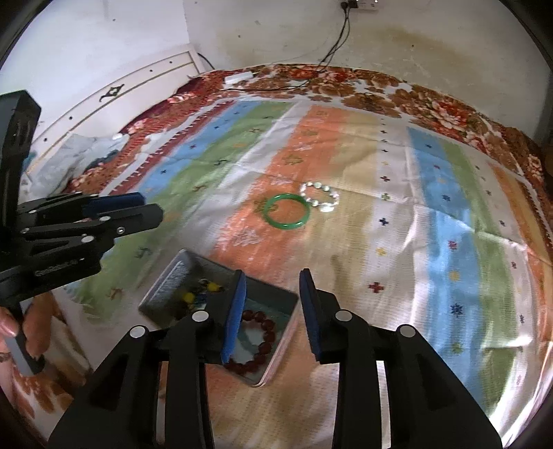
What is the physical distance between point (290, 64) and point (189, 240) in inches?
39.82

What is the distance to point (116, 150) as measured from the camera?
534mm

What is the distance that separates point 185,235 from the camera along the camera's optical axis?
1.010 feet

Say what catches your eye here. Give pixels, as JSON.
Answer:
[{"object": "red bead bracelet", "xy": [257, 340]}, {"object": "white headboard", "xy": [113, 96]}]

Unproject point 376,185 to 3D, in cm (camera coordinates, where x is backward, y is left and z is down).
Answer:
(-35.1, -18.3, -7.5)

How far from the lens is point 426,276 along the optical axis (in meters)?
0.234

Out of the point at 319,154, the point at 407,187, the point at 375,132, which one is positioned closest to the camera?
the point at 407,187

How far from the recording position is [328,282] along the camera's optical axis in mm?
251

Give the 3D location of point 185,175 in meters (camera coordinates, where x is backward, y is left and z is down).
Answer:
(-0.415, 0.192, -0.108)

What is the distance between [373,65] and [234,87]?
2.146ft

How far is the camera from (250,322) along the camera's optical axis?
0.728 feet

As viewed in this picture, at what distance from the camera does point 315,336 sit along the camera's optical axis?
0.076 m

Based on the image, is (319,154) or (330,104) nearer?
(319,154)

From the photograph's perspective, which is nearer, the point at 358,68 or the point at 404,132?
the point at 404,132

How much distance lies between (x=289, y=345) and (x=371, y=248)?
169mm

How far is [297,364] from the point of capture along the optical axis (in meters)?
0.186

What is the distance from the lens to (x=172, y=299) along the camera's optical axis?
21.6 cm

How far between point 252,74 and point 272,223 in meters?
0.934
